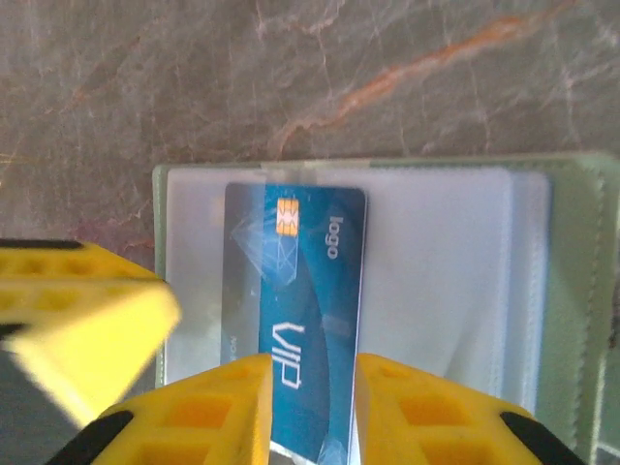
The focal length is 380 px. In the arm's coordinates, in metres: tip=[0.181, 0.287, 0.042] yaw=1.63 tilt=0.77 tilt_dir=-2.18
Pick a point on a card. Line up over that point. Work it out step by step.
Card: at (300, 281)
Where the gripper would land: (354, 351)
Offset right in the image ≈ -0.018 m
Offset up in the image ≈ 0.019 m
Image right, in the arm's axes = (cos(yaw), sin(yaw)) = (cos(1.63), sin(1.63)) = (-0.059, 0.998)
Image up, in the arm's axes = (-sin(yaw), cos(yaw)) = (-0.998, -0.059)
Move = offset right × image right + offset up × image up = -0.018 × (-0.059, 0.998) + 0.019 × (-0.998, -0.059) = (-0.018, -0.019) m
New position = tip + move = (0.181, 0.287) + (-0.018, -0.019) = (0.163, 0.268) m
Distance to move = √((-0.018)² + (-0.019)²) = 0.026 m
Lined up before moving (within 0.02 m)? 0.026 ≥ 0.02, so no
